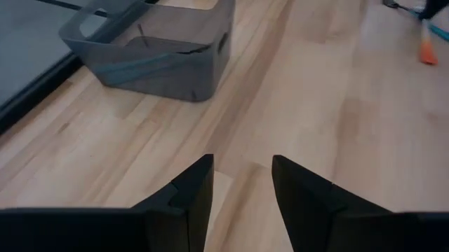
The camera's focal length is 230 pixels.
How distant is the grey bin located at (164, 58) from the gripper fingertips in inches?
approximately 7 inches
